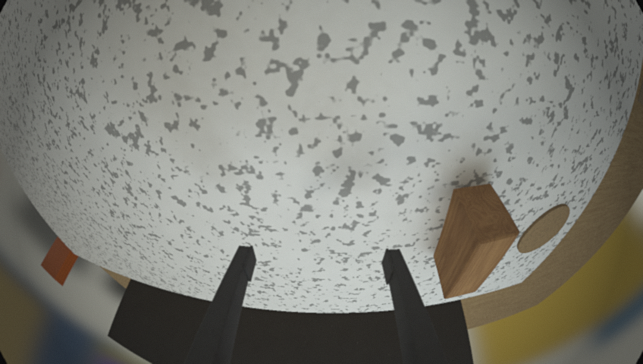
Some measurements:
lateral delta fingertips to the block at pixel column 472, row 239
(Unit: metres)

Right 0.094 m.

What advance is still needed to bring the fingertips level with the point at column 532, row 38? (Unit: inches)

0.7 in.

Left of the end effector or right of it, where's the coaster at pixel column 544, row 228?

Right.

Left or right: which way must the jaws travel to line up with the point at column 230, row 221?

Left.

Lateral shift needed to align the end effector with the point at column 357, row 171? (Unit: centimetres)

Right 2.3 cm.

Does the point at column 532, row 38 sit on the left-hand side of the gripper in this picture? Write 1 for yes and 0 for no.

0

